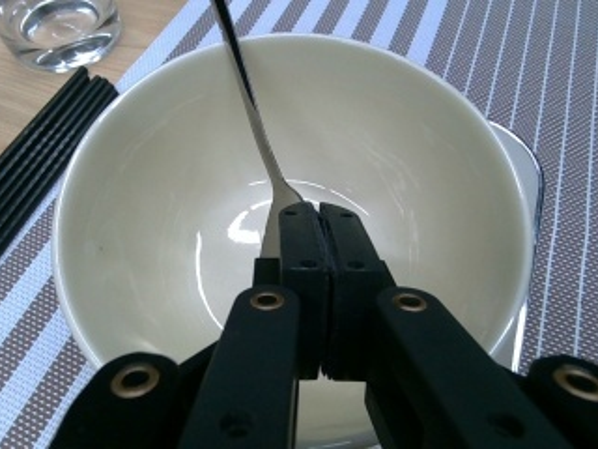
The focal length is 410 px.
how far away is the cream bowl at (129,188) from the camera in this shot
(a) 19.4 centimetres
(b) 8.0 centimetres
(c) 12.4 centimetres
-> c
Who is nearer to the camera, the spot at (484,27) or the spoon at (247,103)?
(a) the spot at (484,27)
(b) the spoon at (247,103)
-> b
What's the distance from my viewpoint to the spot at (483,212)?
(a) 18.0 centimetres
(b) 11.5 centimetres
-> b
Could you figure out which of the spot at (585,253) and the spot at (172,86) is farther away?
(a) the spot at (172,86)
(b) the spot at (585,253)
-> b
Taking 37 centimetres as the threshold, is the spot at (361,174) beyond it from the camera?
(a) Yes
(b) No
-> b
What's the distance between the spot at (484,27) and the cream bowl at (129,188)?
(a) 6.1 centimetres
(b) 22.8 centimetres
(c) 11.8 centimetres
-> b
So how far away from us is the spot at (441,375) in this picture?
(a) 15.3 centimetres
(b) 9.3 centimetres
(c) 5.7 centimetres
-> c
depth of the spot at (105,390)
(a) 5.4 centimetres
(b) 2.4 centimetres
(c) 3.6 centimetres
-> a
